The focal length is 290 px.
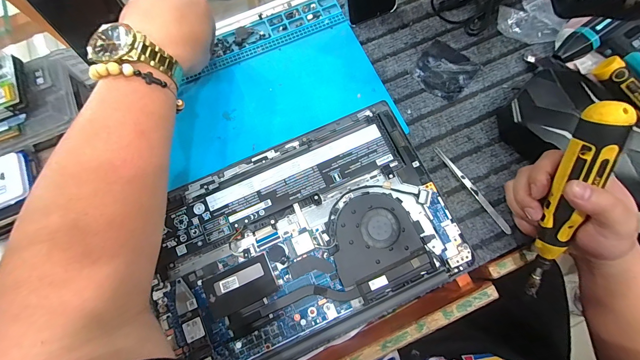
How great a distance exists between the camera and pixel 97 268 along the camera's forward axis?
191 millimetres

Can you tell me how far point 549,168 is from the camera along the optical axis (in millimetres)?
286

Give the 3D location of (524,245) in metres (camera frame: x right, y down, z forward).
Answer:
(0.248, 0.079, 0.346)

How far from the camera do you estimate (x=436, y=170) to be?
1.215 ft

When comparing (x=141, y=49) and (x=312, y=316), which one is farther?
(x=312, y=316)

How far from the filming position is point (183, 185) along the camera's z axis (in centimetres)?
36.1

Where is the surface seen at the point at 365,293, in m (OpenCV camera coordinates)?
(0.051, 0.126, 0.317)

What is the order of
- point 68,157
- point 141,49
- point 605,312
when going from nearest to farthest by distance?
1. point 68,157
2. point 141,49
3. point 605,312

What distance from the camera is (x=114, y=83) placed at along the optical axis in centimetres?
24.0

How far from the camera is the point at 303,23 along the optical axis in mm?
423

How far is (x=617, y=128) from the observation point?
236mm

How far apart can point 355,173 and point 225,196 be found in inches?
6.31

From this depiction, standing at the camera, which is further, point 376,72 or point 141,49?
point 376,72

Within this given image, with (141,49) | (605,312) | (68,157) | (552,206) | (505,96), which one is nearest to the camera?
(68,157)

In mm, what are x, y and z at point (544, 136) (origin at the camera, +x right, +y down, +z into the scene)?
(259, -51, 329)

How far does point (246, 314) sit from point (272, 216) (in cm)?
11.1

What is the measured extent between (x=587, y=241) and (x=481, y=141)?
0.157 m

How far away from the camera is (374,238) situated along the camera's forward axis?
1.091 feet

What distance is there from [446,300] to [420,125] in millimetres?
224

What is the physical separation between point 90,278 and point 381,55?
409 mm

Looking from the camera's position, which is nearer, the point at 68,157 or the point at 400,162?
the point at 68,157

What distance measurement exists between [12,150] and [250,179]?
0.914 feet

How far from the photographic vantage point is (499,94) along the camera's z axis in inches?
15.54
